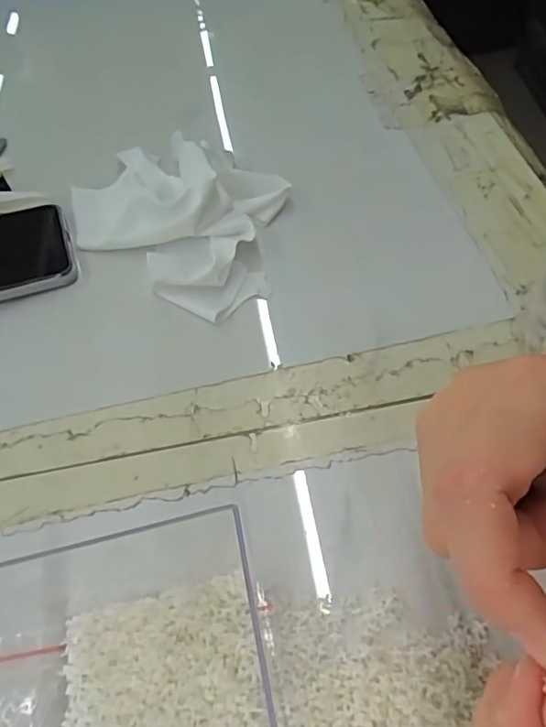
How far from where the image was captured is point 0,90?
7.216ft

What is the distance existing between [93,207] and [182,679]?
1.004ft

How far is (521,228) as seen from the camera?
0.35 metres

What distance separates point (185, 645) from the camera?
0.21 metres

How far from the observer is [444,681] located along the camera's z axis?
203 mm

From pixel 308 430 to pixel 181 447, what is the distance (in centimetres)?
6.4

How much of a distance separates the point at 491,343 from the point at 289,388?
0.11 metres

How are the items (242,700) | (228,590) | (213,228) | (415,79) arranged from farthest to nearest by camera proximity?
(415,79) → (213,228) → (228,590) → (242,700)

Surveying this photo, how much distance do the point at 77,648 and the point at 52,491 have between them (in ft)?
0.25

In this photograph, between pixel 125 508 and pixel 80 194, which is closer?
pixel 125 508

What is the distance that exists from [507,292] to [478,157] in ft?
0.42

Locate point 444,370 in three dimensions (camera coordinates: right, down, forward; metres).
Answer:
(0.090, 0.004, 0.288)

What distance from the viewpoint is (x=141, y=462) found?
27.2 centimetres

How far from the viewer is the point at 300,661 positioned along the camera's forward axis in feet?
0.70

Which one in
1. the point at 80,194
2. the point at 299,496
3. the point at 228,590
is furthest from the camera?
the point at 80,194

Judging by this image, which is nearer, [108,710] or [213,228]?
[108,710]

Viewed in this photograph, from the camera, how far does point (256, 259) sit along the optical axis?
342 millimetres

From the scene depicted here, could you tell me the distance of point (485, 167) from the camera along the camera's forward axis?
1.244 ft

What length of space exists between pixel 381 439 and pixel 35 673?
17.9 centimetres

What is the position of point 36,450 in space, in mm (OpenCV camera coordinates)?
(-121, 45, 282)

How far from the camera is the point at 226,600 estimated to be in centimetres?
22.1

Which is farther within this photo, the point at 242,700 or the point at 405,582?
the point at 405,582

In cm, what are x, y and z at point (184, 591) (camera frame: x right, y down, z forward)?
(-3.6, 9.3, 22.3)
